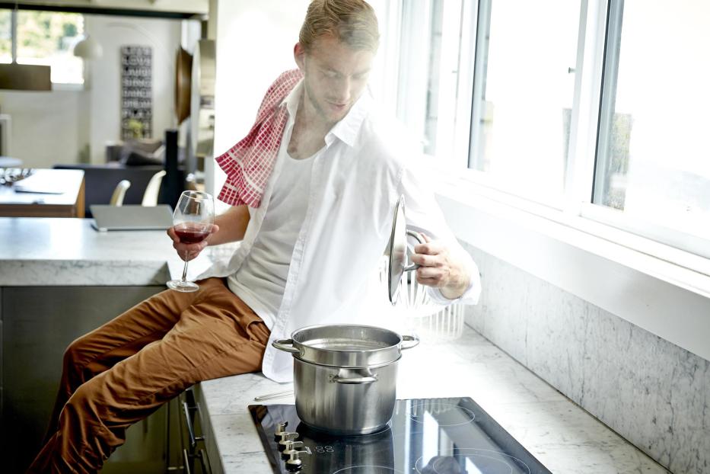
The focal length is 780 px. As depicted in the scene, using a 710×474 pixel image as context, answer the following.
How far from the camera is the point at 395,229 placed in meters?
1.38

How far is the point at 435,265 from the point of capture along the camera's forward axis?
157 centimetres

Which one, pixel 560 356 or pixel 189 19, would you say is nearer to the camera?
pixel 560 356

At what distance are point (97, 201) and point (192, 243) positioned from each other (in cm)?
744

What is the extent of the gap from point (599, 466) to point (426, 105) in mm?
2028

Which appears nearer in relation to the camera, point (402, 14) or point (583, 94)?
point (583, 94)

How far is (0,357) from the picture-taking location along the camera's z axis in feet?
8.39

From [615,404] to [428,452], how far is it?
0.48 m

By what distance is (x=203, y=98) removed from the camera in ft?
11.2

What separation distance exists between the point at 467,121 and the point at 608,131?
993mm

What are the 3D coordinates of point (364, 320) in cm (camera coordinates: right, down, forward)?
(2, 20, 189)

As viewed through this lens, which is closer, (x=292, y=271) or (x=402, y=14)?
(x=292, y=271)

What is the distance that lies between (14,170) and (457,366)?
5.21 metres

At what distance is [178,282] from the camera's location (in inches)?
76.5

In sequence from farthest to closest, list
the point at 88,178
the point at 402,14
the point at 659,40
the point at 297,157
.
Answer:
the point at 88,178 > the point at 402,14 > the point at 297,157 > the point at 659,40

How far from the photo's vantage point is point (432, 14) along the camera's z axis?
3.13 m

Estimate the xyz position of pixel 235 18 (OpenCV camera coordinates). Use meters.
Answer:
(-0.50, -0.92, 3.28)

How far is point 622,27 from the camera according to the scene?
1754 millimetres

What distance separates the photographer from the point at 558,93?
2.11 meters

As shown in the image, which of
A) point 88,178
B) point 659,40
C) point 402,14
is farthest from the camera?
point 88,178

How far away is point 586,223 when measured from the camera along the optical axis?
1846 millimetres

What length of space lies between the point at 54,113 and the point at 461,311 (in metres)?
12.4

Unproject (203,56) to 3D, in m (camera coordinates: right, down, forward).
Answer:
(-0.68, -0.81, 3.48)
